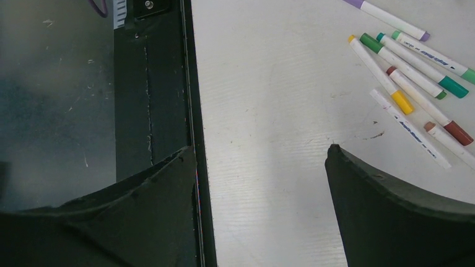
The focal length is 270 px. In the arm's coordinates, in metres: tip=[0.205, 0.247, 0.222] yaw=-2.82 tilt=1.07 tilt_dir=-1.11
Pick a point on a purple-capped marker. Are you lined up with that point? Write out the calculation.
Purple-capped marker: at (354, 0)
Spot straight below the gripper: (303, 160)
Error right in the picture ≈ 0.076 m
Error up in the picture ≈ 0.210 m
Picture right, in the arm's axes = (cos(yaw), sin(yaw)) = (cos(-2.82), sin(-2.82)) = (-0.949, -0.316)
Picture up, in the arm's axes = (-sin(yaw), cos(yaw)) = (0.316, -0.949)
Move = error right × picture right + error up × picture up = 0.076 × (-0.949, -0.316) + 0.210 × (0.316, -0.949) = (-0.006, -0.223) m
New position = tip + move = (0.205, 0.247) + (-0.006, -0.223) = (0.199, 0.024) m
Distance to move = √((-0.006)² + (-0.223)²) = 0.223 m
Lined up (within 0.02 m)? 0.223 ≥ 0.02, so no
